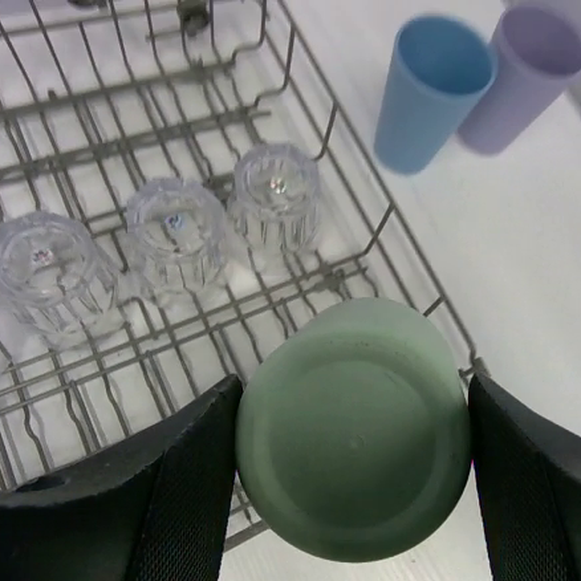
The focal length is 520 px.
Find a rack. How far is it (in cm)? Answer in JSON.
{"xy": [64, 105], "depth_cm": 46.7}
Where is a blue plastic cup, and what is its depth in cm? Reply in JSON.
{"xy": [445, 66], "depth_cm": 46.9}
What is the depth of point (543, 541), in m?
0.084
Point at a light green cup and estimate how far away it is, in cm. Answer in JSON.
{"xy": [353, 418], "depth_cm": 12.5}
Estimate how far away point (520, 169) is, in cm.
56.2
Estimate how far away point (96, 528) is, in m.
0.067
